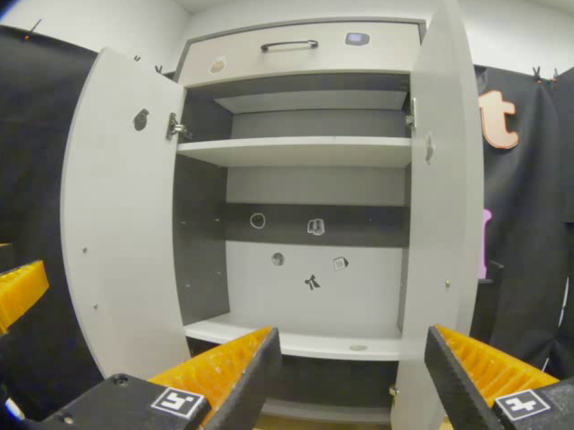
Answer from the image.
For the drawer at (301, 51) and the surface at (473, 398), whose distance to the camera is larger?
The drawer at (301, 51).
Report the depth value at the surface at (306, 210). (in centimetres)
72.0 centimetres.
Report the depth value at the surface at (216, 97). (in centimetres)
57.5 centimetres.
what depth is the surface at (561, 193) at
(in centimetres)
51.4 centimetres.
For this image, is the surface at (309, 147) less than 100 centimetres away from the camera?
Yes.
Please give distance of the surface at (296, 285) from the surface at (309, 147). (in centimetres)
43.5 centimetres.
